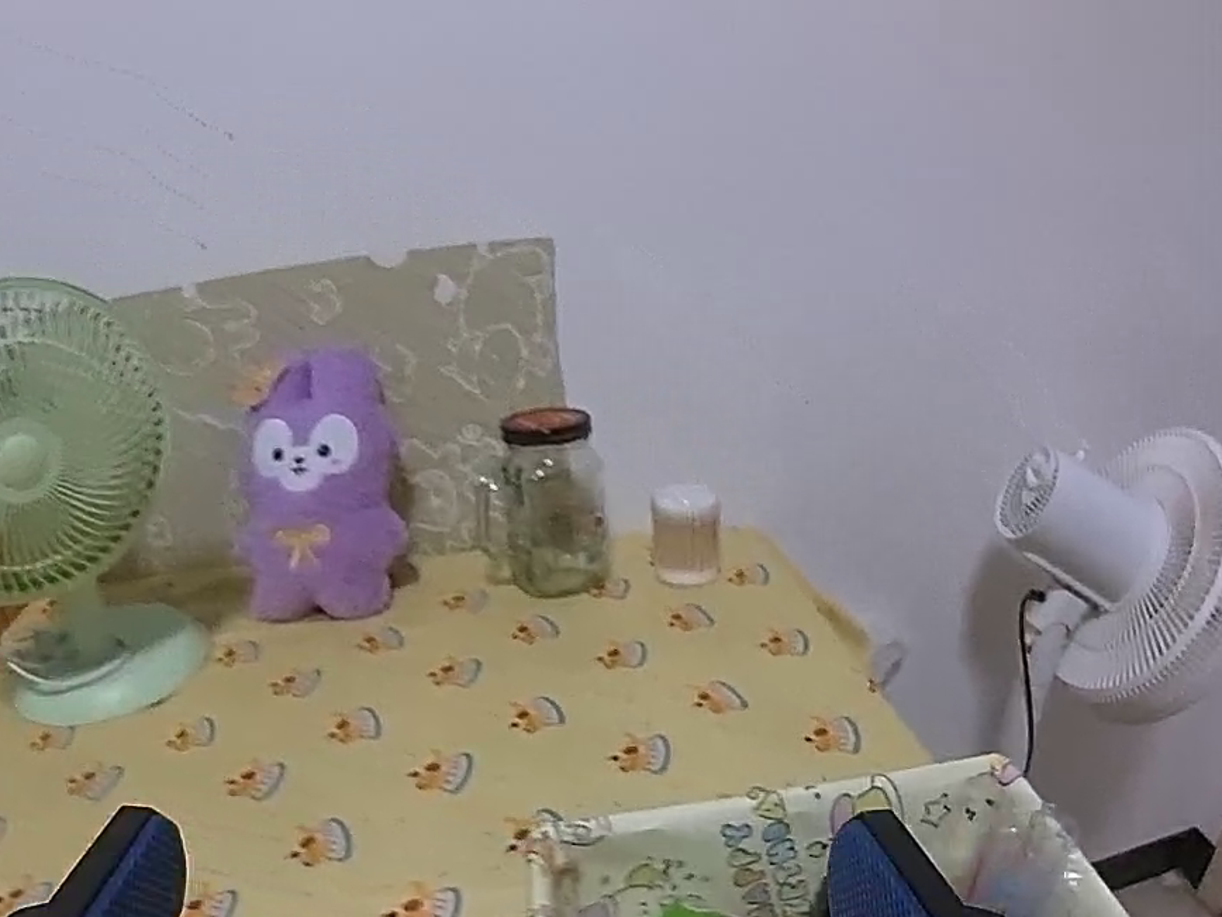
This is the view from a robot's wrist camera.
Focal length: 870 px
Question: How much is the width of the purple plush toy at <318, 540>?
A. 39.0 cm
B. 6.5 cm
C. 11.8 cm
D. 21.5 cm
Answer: C. 11.8 cm

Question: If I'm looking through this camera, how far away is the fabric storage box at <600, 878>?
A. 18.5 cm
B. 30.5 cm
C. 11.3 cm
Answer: B. 30.5 cm

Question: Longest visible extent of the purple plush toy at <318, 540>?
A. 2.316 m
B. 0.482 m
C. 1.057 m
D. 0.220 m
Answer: D. 0.220 m

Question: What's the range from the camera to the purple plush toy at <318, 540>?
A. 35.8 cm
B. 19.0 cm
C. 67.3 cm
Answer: C. 67.3 cm

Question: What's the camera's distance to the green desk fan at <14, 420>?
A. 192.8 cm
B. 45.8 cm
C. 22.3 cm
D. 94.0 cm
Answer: B. 45.8 cm

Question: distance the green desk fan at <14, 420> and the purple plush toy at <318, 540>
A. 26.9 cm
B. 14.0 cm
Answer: A. 26.9 cm

